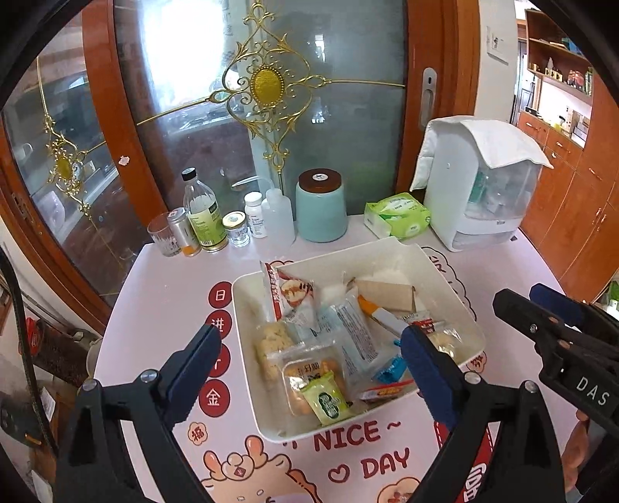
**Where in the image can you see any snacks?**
(341,341)

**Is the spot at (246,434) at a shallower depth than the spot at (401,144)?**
yes

